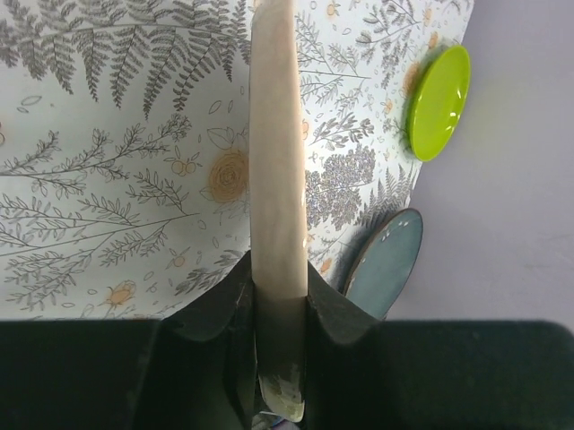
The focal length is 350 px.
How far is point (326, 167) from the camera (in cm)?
36.7
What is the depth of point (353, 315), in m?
0.081
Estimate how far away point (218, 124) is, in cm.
25.5
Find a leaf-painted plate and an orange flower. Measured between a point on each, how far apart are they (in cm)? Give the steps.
Leaf-painted plate: pixel (383, 266), depth ≈ 54.9 cm
Orange flower: pixel (230, 170), depth ≈ 27.8 cm
Offset across the image ≈ 23.1 cm
Depth offset = 54.9 − 27.8 = 27.1 cm
Straight-line distance = √(offset across the image² + depth offset²) = √(23.1² + 27.1²) = 35.6 cm
